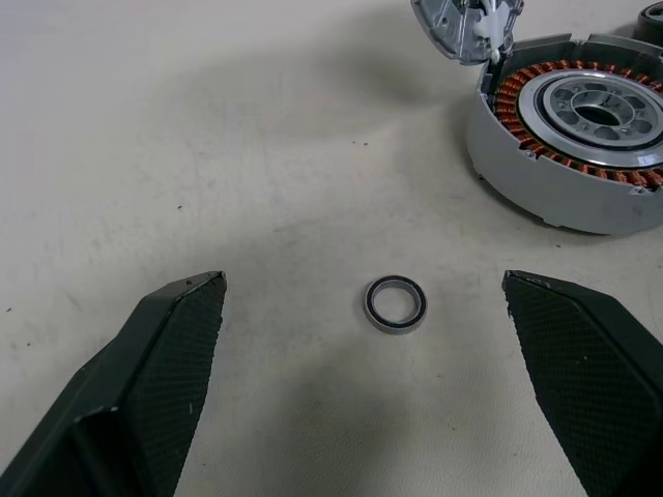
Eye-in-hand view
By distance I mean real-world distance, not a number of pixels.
Question: Distance from the spot at pixel (649, 198) to the spot at pixel (294, 380)?
Answer: Around 4.9 inches

Question: How far is the spot at pixel (613, 178) from me, looking through this camera?
Answer: Around 5.4 inches

Question: In terms of distance from the camera, by what margin does the spot at pixel (166, 242) exceed the spot at pixel (232, 348)?
Answer: Around 1.0 inches

Question: Can you tell how far the spot at pixel (294, 380) is from the camera?
Answer: Around 4.9 inches

Question: The spot at pixel (649, 198) vs the spot at pixel (491, 29), which is nearer the lens?
Answer: The spot at pixel (649, 198)

Question: Compute the depth of the spot at pixel (434, 446) in camera coordinates.
Answer: Around 4.4 inches

